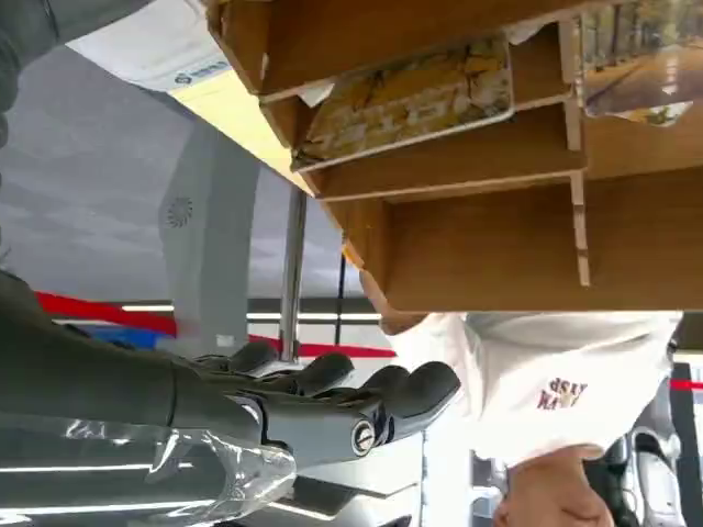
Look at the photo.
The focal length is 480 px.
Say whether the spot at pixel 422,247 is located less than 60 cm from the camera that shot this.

yes

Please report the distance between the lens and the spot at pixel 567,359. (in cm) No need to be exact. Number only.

87

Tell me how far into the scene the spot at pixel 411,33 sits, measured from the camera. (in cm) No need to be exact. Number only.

15

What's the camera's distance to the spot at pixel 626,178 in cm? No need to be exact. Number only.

24

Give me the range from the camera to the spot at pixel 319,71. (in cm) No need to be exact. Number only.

17

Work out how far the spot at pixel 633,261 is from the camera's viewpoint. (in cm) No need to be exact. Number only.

22

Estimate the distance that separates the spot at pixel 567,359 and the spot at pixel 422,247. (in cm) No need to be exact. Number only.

71

